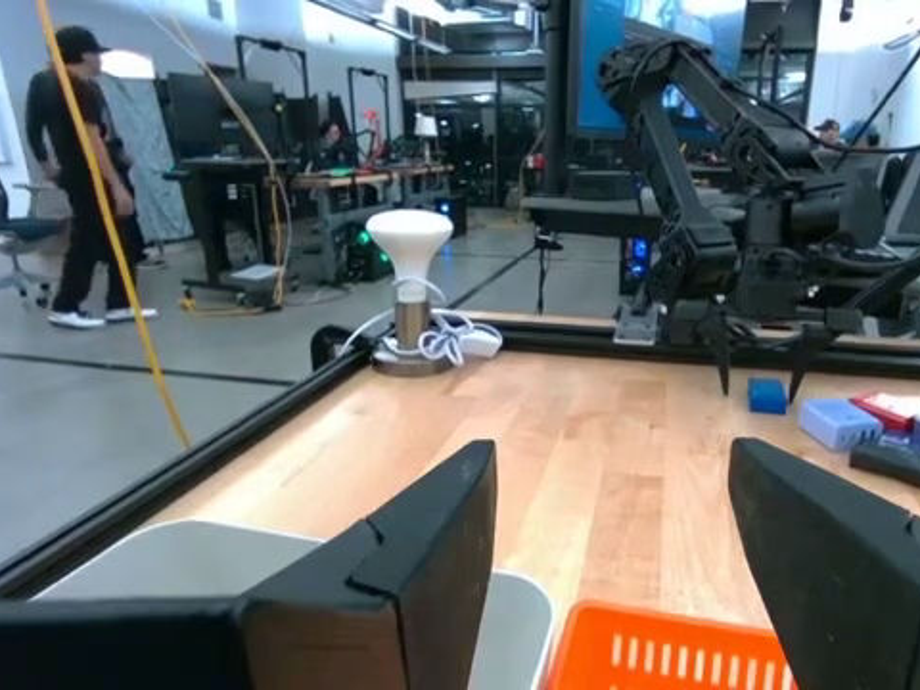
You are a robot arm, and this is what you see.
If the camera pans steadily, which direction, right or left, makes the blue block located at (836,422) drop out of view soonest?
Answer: left
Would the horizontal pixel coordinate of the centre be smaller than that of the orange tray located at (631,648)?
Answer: yes
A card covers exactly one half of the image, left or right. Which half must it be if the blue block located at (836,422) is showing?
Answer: left
